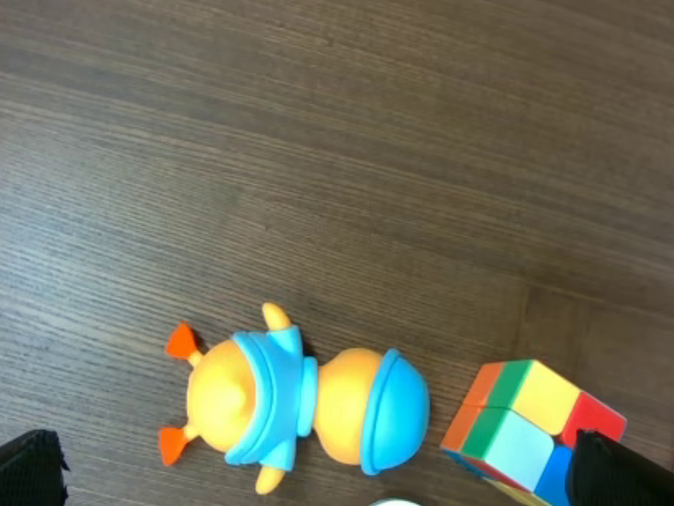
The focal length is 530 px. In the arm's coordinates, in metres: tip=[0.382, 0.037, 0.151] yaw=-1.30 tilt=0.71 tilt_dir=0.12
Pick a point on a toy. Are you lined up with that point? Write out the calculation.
Toy: pixel (264, 397)
Spot straight below the gripper: (275, 425)
Gap right in the picture ≈ -0.004 m
Gap up in the picture ≈ 0.011 m
Picture right, in the arm's axes = (cos(yaw), sin(yaw)) = (cos(-1.30), sin(-1.30)) = (0.267, -0.964)
Picture up, in the arm's axes = (-sin(yaw), cos(yaw)) = (0.964, 0.267)
Move = gap right × picture right + gap up × picture up = -0.004 × (0.267, -0.964) + 0.011 × (0.964, 0.267) = (0.010, 0.007) m
Target = tip + move = (0.382, 0.037) + (0.010, 0.007) = (0.392, 0.044) m
Distance to move = √(0.010² + 0.007²) = 0.012 m
Lined up (within 0.02 m)? 0.012 < 0.02, so yes
